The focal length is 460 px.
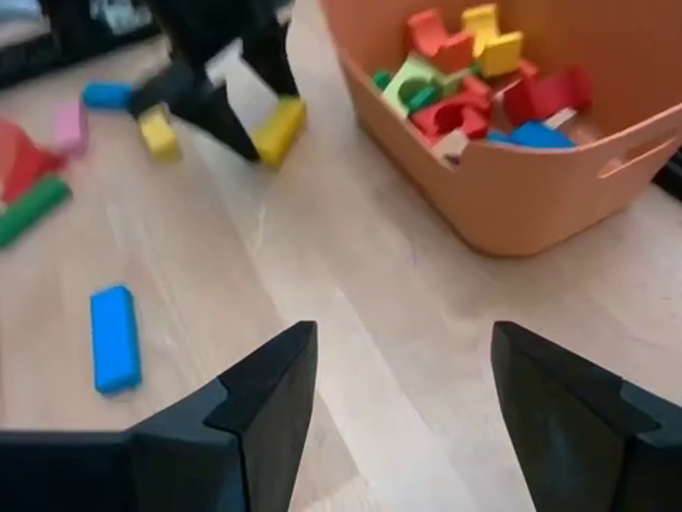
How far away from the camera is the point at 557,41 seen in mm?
374

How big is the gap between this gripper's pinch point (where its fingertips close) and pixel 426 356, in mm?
192

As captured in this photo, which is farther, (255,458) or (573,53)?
(573,53)

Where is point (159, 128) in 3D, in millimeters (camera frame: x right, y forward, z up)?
(-171, 442, 120)

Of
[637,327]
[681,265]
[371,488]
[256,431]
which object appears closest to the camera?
[256,431]

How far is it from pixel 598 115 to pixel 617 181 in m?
0.116

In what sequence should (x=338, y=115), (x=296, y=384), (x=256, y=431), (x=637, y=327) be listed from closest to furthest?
1. (x=256, y=431)
2. (x=296, y=384)
3. (x=637, y=327)
4. (x=338, y=115)

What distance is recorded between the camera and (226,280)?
347 millimetres

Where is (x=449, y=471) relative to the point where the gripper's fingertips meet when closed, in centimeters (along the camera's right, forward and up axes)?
(4.5, 14.2, -10.0)

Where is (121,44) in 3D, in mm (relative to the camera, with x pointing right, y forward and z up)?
(-266, 568, 256)

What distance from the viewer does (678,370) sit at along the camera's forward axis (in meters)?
0.263

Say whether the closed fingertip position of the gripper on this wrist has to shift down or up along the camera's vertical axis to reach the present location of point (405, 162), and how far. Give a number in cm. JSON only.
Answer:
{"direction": "up", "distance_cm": 9.1}

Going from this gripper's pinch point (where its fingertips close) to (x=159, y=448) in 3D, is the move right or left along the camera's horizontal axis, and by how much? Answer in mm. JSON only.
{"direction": "left", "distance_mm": 32}

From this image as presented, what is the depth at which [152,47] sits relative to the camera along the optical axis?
565 millimetres

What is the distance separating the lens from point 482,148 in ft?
0.771

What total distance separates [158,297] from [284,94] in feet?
0.714

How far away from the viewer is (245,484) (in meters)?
0.061

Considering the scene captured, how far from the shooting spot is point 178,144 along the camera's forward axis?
0.449 meters

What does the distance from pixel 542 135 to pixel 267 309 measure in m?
0.242

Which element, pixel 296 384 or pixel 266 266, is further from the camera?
pixel 266 266

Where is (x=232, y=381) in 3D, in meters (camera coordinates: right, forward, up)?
(-0.017, 0.074, -0.020)

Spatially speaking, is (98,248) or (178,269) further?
(98,248)

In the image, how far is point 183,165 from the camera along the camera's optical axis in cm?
43.0

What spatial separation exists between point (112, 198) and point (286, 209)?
0.162m

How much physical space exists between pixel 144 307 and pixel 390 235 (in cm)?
18.9

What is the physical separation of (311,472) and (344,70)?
0.299 meters

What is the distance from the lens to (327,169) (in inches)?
15.78
